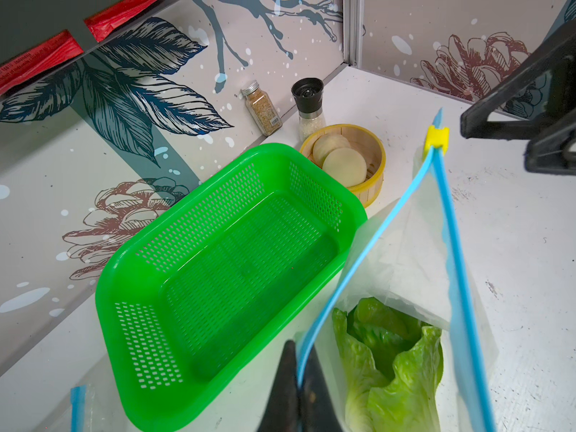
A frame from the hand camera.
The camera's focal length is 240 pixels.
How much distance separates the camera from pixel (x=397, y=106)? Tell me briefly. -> Looks like 57.6 cm.
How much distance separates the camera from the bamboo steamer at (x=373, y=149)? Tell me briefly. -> Looks like 45.5 cm.
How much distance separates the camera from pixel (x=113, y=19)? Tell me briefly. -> Looks like 24.2 cm.
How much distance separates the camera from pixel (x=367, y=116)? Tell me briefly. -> Looks like 58.1 cm.
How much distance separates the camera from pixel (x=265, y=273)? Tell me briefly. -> Looks like 42.9 cm.
